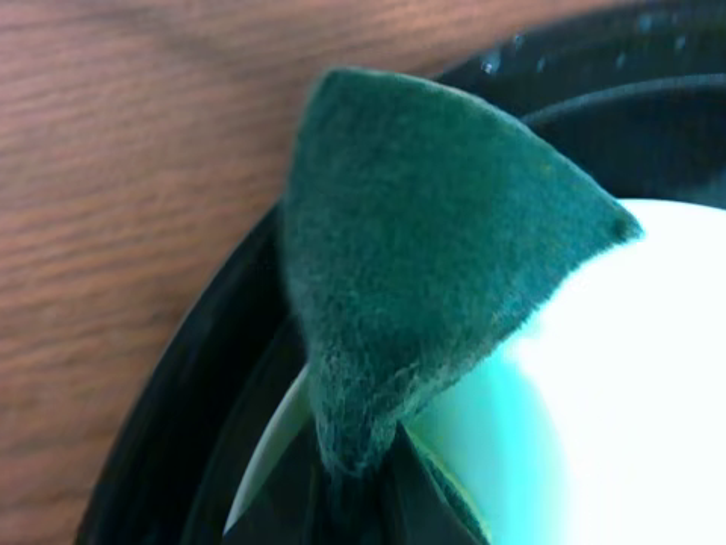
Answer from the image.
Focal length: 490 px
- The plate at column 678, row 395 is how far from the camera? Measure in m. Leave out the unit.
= 0.127
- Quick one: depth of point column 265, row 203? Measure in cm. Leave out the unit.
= 14.0
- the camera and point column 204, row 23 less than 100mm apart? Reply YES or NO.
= NO
